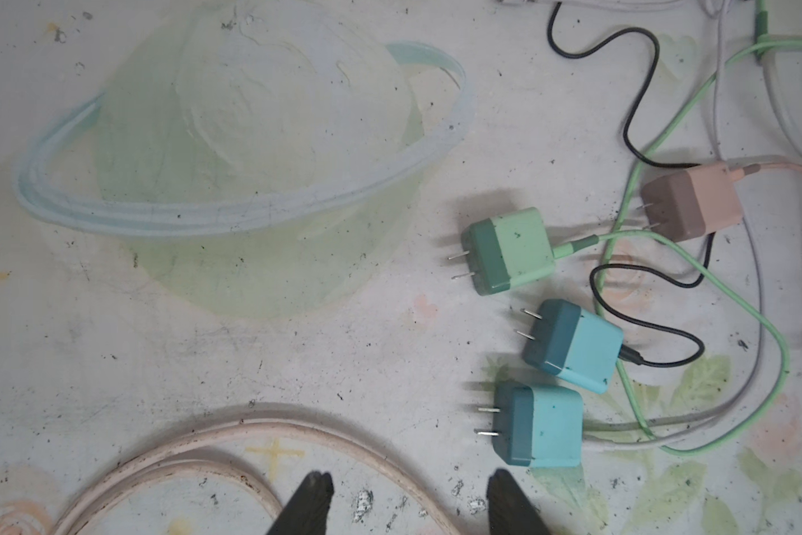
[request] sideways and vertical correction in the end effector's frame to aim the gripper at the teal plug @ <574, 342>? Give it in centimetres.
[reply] right by 9.8cm and down by 4.2cm
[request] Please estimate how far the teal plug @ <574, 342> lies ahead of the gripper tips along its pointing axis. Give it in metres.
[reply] 0.119m
